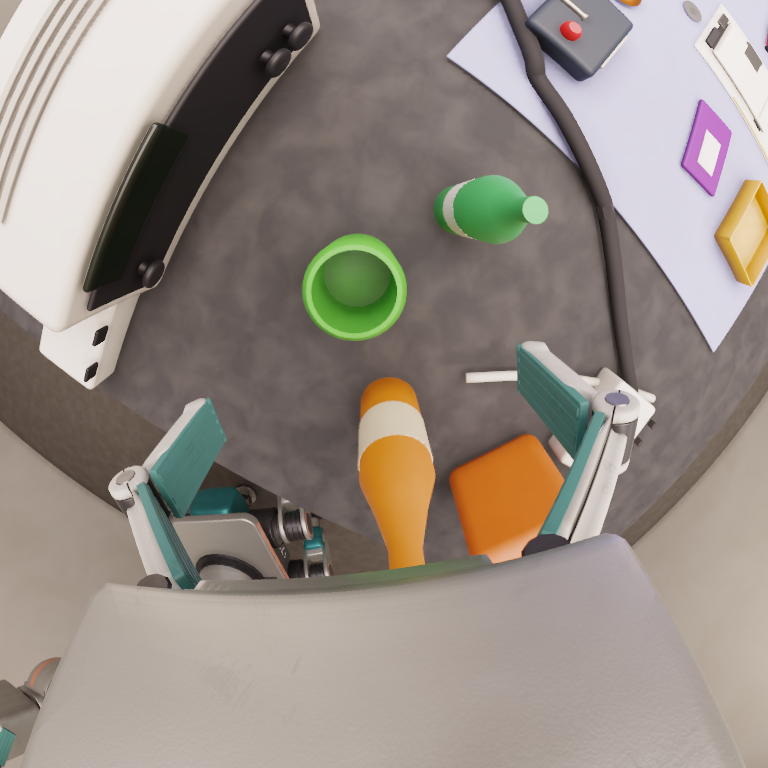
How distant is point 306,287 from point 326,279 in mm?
93

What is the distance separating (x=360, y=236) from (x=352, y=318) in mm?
76

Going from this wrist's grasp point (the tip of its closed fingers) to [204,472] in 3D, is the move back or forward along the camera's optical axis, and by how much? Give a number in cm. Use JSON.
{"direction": "back", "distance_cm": 2.2}

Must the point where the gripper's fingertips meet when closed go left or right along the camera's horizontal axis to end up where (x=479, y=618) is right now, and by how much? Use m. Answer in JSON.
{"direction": "right", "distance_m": 0.022}

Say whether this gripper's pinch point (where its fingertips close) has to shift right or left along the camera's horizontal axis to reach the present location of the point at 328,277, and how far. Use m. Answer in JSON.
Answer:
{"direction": "left", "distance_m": 0.047}

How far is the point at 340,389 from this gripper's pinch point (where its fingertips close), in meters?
0.27

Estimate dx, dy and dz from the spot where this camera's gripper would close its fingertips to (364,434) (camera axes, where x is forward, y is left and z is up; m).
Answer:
(0.177, 0.008, -0.042)

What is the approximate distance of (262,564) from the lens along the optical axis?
2.751 feet

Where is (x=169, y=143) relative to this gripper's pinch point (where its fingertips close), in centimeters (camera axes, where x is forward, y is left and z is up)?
(2.0, 13.5, 16.7)

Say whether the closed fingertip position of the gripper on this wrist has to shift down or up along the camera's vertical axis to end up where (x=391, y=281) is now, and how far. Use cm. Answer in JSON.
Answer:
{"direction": "up", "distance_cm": 10.3}

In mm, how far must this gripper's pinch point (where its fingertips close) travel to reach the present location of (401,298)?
145

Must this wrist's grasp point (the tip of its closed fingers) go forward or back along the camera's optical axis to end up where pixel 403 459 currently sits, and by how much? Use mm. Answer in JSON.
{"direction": "forward", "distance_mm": 126}

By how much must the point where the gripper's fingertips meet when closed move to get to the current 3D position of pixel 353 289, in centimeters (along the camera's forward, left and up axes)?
(20.8, 2.2, 10.1)

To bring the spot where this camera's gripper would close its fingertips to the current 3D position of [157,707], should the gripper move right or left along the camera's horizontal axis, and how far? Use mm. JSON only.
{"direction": "left", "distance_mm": 21}

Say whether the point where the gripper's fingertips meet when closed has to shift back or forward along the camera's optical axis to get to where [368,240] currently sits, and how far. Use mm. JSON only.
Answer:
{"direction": "forward", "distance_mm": 115}

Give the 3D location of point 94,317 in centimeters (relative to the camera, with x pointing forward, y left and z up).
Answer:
(32.1, 31.1, 7.2)

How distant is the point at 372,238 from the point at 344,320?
0.08 m

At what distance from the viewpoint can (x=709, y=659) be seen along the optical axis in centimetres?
97.0

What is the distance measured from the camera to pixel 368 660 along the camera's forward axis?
0.126 ft

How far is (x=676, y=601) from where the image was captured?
1331 mm
